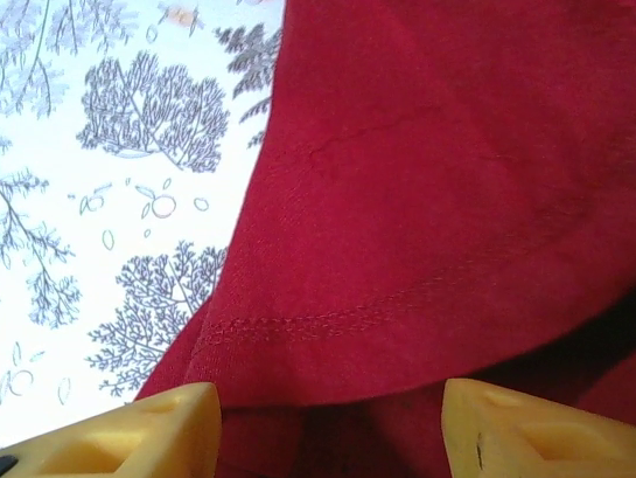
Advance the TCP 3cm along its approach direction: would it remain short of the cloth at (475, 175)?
yes

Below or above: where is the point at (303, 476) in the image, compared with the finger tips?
below

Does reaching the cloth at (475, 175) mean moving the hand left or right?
right

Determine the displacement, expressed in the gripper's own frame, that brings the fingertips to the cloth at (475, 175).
right 4.3cm; up 2.9cm; forward 5.9cm

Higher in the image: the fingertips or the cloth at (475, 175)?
the cloth at (475, 175)

